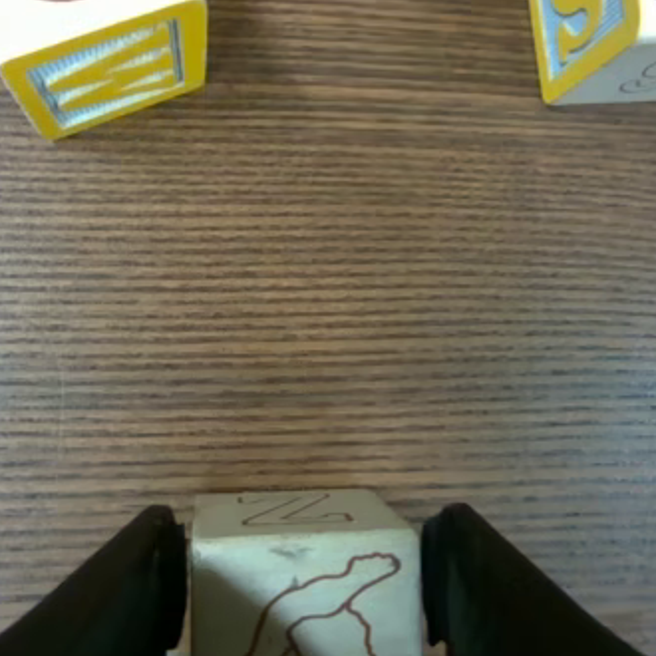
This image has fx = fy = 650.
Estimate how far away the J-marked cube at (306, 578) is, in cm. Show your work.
Real size ≈ 3.0 cm
Edges: (191, 578), (418, 578)
Size in pixels = 418 − 191 = 227 px
Depth = focal length × real size / size in pixels = 650 × 3.0 / 227 = 8.6 cm
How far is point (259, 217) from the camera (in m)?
0.12
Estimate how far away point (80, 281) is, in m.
0.11
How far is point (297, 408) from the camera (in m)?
0.12
